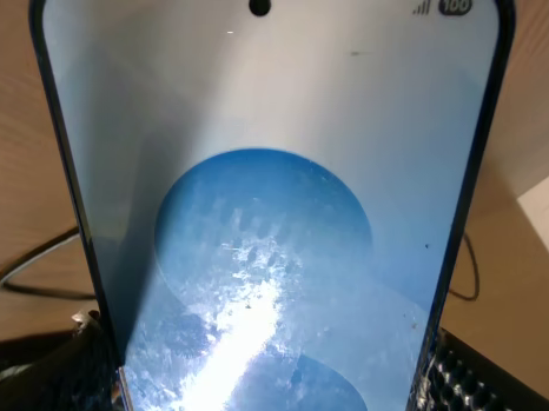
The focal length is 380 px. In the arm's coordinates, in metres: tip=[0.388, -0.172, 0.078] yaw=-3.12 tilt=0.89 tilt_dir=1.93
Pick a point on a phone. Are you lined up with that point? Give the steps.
Phone: at (271, 124)
Where the gripper would land if lowered vertically: (266, 347)
Error right in the image ≈ 0.016 m
Error up in the image ≈ 0.040 m
Image right, in the arm's axes = (cos(yaw), sin(yaw)) = (cos(-3.12), sin(-3.12)) = (-1.000, -0.022)
Image up, in the arm's axes = (-sin(yaw), cos(yaw)) = (0.022, -1.000)
Move = error right * image right + error up * image up = 0.016 * (-1.000, -0.022) + 0.040 * (0.022, -1.000) = (-0.015, -0.040) m
Goal = tip + move = (0.388, -0.172) + (-0.015, -0.040) = (0.373, -0.212) m
Distance to move = sqrt((-0.015)^2 + (-0.040)^2) = 0.043 m
Lined up (within 0.02 m)? 0.043 >= 0.02, so no
